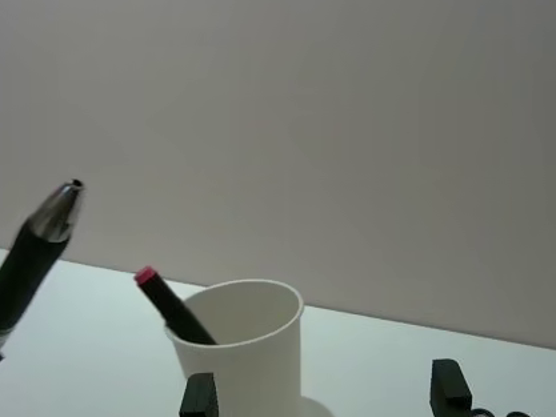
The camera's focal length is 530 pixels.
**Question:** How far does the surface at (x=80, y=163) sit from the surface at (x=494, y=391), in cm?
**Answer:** 54.1 cm

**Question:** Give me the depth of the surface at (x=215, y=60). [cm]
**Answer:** 53.0 cm

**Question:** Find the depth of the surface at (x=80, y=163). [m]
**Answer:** 0.678 m

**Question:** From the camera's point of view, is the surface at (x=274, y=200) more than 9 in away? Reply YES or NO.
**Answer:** YES

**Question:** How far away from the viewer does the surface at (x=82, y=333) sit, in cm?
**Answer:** 56.9 cm

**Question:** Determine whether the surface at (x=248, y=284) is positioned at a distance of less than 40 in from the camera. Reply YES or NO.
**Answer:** YES

